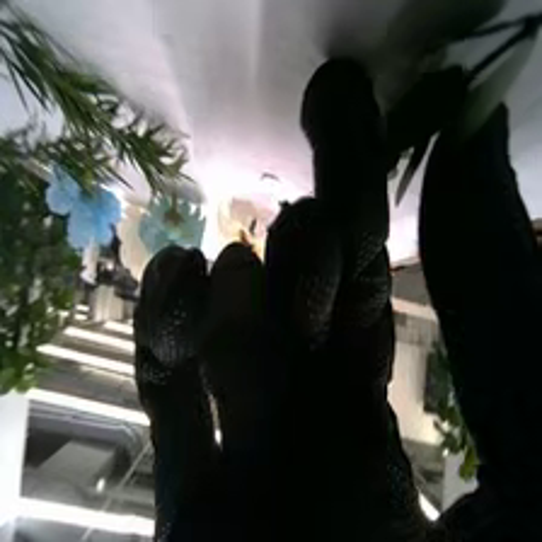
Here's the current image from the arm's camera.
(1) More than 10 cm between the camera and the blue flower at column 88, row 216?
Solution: yes
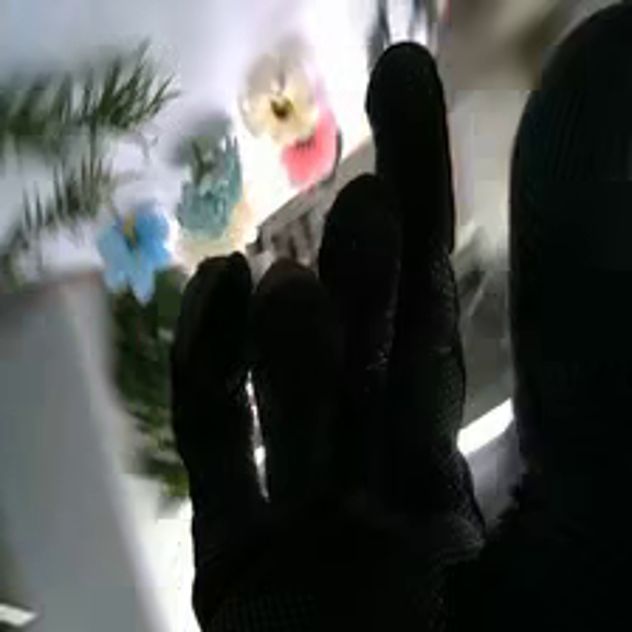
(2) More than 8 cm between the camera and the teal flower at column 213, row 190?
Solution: yes
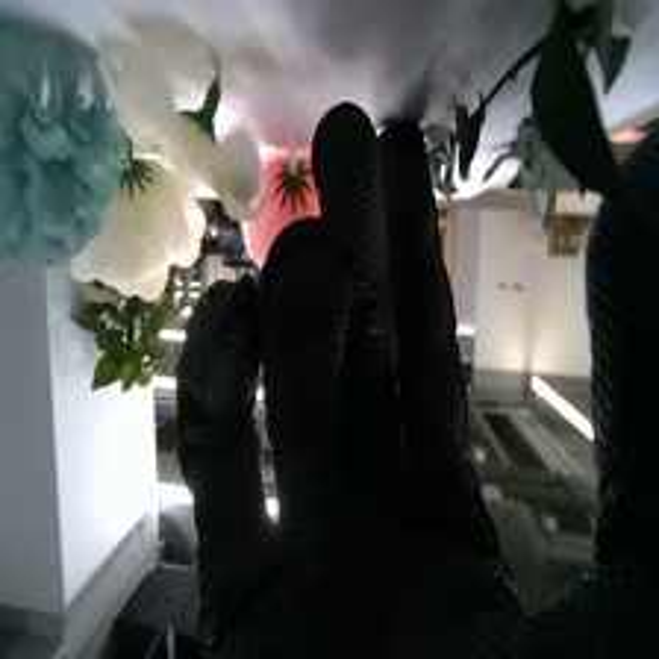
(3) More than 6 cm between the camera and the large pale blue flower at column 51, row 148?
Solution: yes
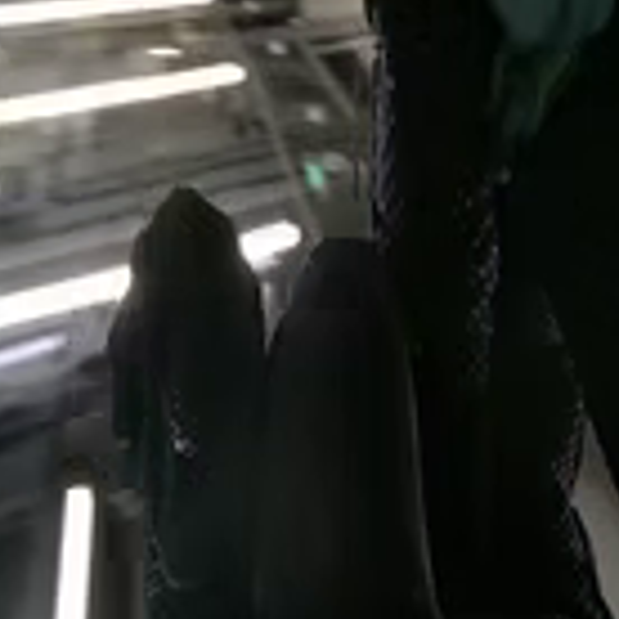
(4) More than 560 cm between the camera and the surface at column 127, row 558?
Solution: no
